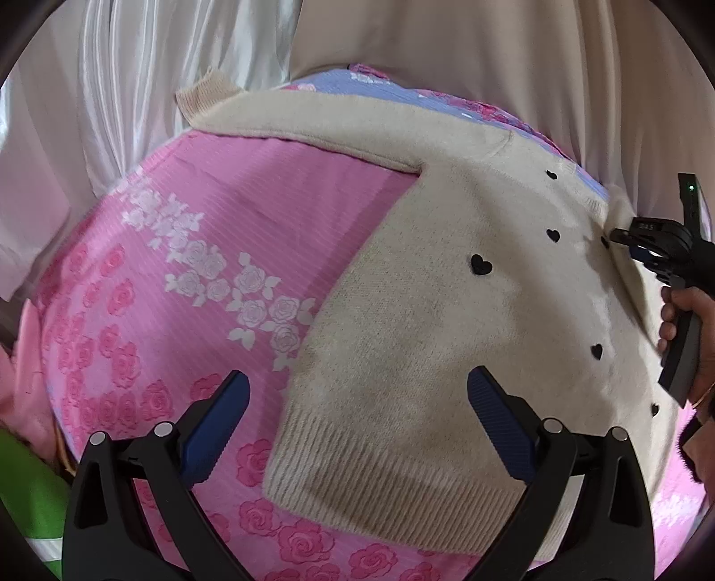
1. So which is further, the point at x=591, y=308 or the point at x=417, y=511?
The point at x=591, y=308.
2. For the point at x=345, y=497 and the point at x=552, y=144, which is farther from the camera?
The point at x=552, y=144.
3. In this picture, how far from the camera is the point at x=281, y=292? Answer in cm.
19.8 centimetres.
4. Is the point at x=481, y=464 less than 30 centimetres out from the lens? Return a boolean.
True
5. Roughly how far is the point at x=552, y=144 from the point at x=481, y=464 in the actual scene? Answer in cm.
58.0 centimetres.
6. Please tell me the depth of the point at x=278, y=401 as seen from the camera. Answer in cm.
16.3 centimetres.
